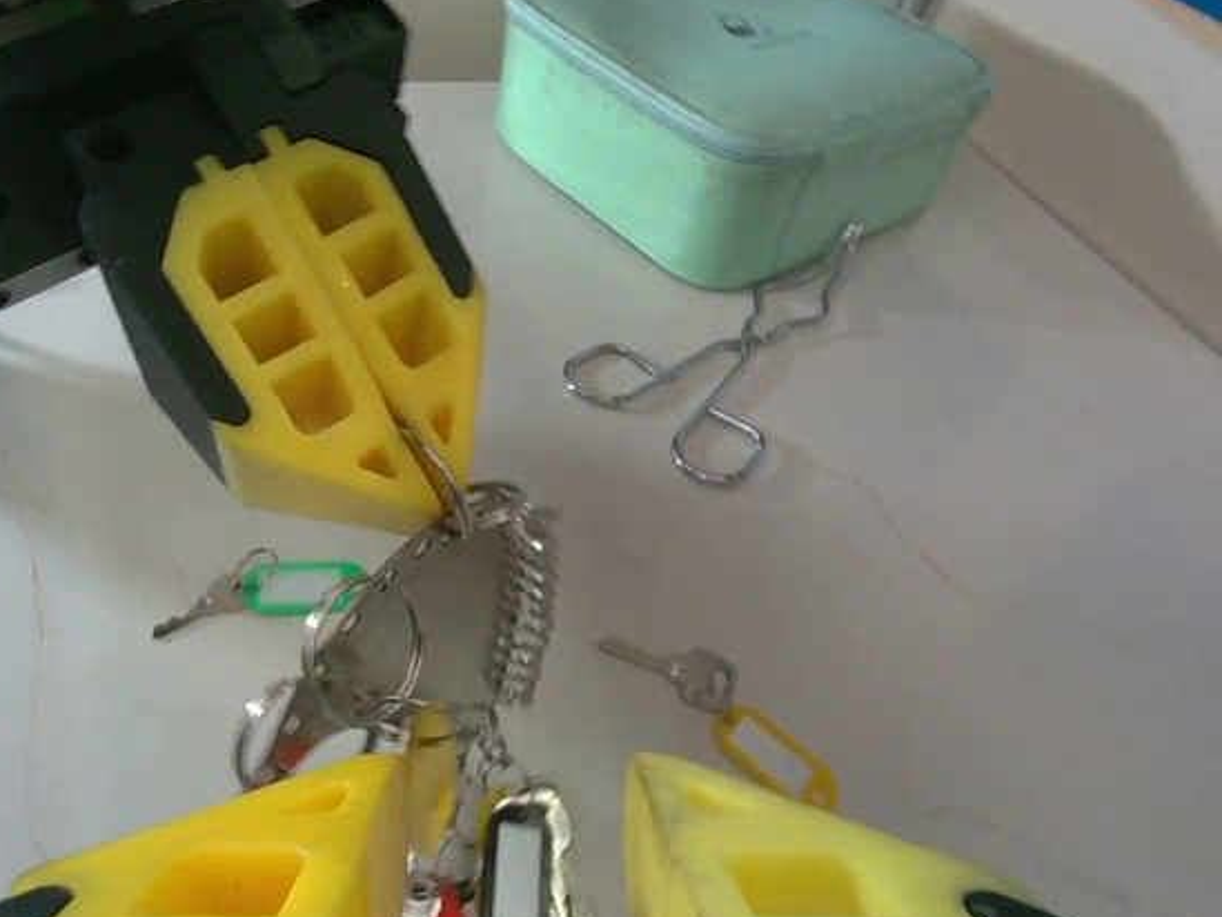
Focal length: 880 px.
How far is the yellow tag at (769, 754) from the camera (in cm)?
29.5
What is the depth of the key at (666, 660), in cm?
32.6
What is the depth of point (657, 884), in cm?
7.5
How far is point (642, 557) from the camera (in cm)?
36.6
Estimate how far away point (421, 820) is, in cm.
15.1
